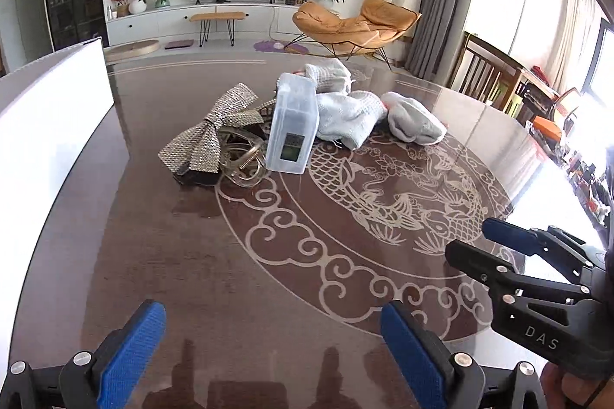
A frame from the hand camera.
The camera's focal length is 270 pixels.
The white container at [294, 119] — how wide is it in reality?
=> 3.2 centimeters
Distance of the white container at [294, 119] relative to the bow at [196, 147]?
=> 7.2 centimeters
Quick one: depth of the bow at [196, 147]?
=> 17.7 centimeters
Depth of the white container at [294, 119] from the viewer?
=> 17.7 centimeters
